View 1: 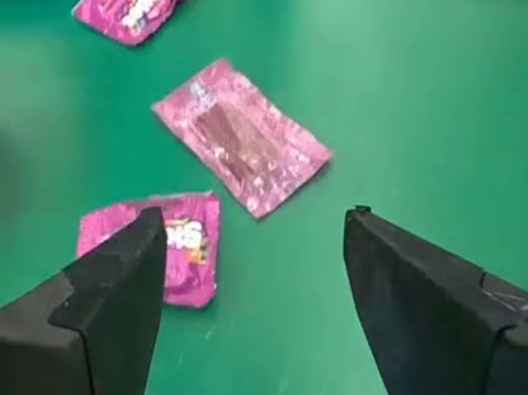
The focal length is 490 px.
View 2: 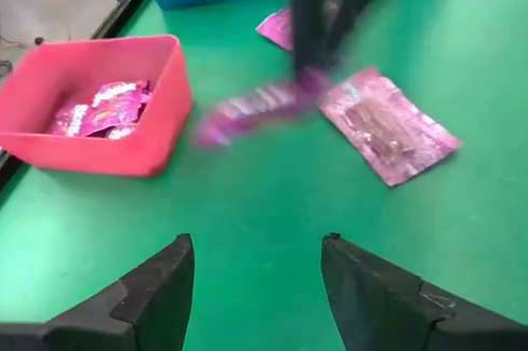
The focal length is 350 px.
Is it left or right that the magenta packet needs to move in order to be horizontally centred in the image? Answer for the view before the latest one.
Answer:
right
